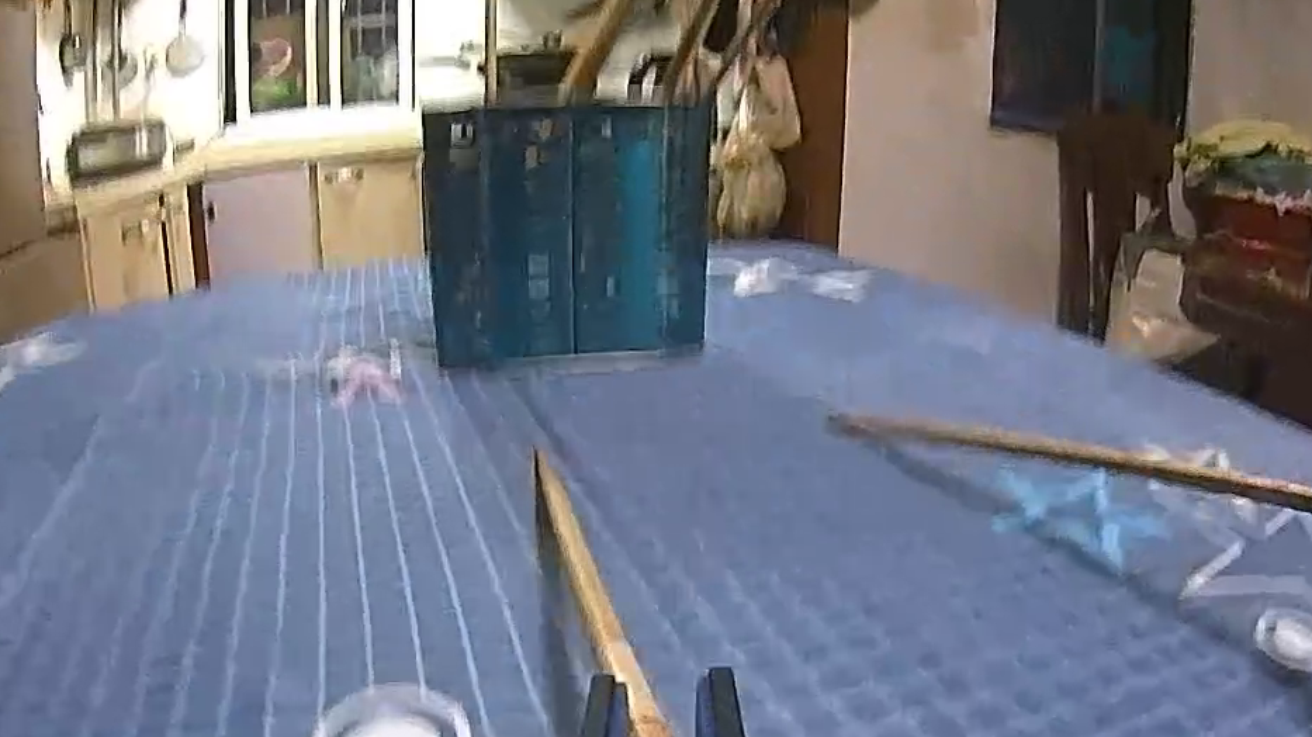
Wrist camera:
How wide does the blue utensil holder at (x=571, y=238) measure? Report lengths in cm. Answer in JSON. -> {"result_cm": 14.9}
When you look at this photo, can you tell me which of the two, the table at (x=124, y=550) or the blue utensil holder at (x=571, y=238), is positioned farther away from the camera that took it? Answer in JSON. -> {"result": "blue utensil holder"}
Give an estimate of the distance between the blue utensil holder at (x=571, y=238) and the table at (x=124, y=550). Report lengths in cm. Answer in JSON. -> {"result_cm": 25.8}
